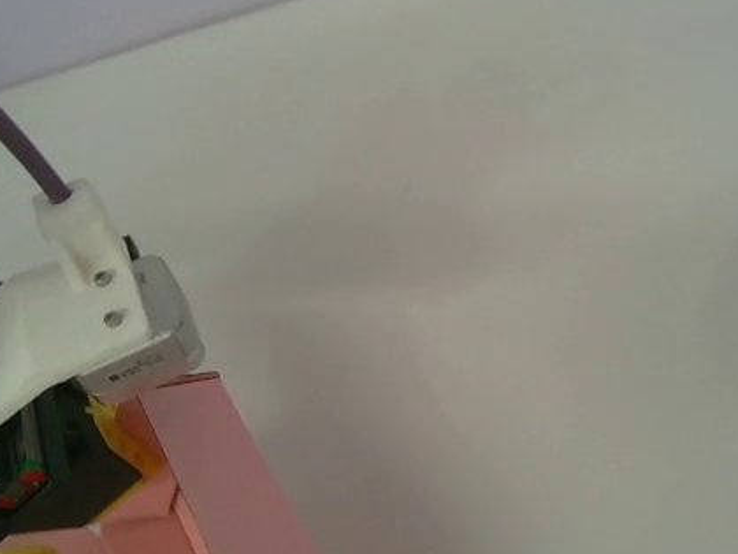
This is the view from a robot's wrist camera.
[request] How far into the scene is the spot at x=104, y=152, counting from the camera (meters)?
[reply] 0.635
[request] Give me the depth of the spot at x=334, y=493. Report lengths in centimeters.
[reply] 36.0
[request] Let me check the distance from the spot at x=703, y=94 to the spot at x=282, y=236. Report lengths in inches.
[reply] 10.9
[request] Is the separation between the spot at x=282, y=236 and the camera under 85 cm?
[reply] Yes.
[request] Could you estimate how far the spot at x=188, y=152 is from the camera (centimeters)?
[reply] 57.7
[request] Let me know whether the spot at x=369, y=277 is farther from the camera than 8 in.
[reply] Yes.
